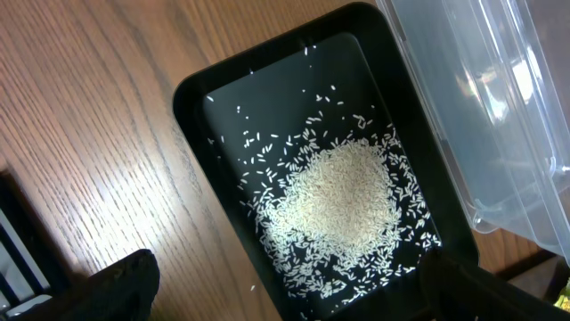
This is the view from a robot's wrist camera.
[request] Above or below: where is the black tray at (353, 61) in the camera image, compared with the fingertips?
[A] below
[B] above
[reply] [B] above
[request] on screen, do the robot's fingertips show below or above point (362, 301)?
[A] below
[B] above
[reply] [B] above
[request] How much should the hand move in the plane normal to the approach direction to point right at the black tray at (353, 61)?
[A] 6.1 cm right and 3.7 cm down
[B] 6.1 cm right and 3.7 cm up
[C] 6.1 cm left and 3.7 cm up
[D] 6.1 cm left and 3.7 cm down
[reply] [B] 6.1 cm right and 3.7 cm up
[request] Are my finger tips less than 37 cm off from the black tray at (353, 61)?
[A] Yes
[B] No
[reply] [A] Yes
